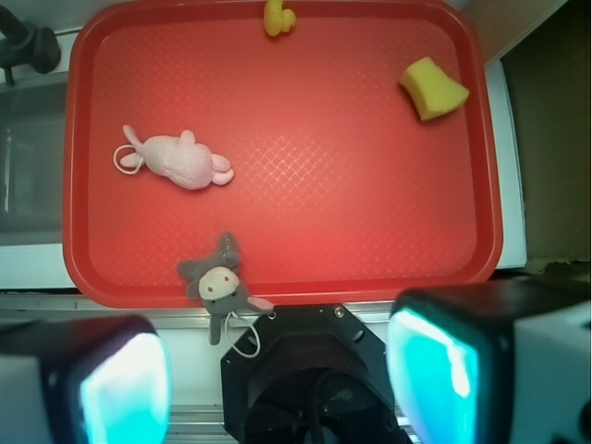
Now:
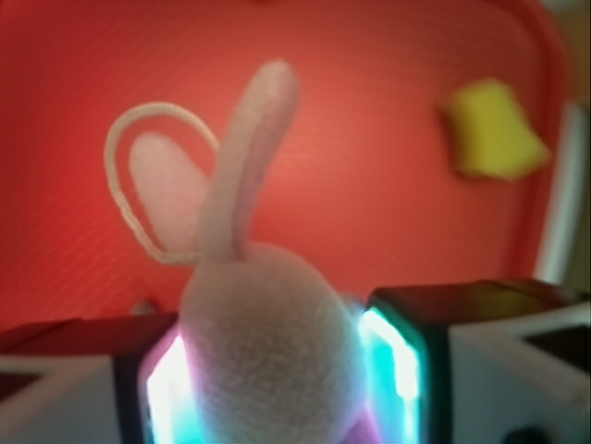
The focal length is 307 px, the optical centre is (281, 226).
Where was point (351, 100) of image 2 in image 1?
[358, 94]
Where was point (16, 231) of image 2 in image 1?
[131, 199]
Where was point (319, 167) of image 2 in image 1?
[343, 138]
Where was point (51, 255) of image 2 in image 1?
[158, 214]
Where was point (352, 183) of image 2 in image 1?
[367, 146]
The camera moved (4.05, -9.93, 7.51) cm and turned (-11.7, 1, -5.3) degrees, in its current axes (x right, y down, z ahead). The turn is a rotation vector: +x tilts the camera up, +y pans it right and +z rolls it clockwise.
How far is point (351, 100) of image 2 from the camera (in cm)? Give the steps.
In image 1: (358, 94)
Lens distortion: small
Corrected for the turn = (358, 94) rotated by (11.7, -1, 5.3) degrees = (377, 21)
Parallax in y = 21 - 100 = -79 px
Pixels from centre = 21 - 226 = -205 px
Depth = (focal length * move down - pixels from centre * move ahead) / parallax = (307 * (-9.93) - (-205) * 7.51) / (-79) = (-3048.51 - (-1539.55)) / (-79) = -1508.96 / (-79) = 19.1 cm
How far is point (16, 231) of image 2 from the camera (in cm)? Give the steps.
In image 1: (131, 199)
Lens distortion: too large to triangulate
Depth by eye: about 19.4 cm
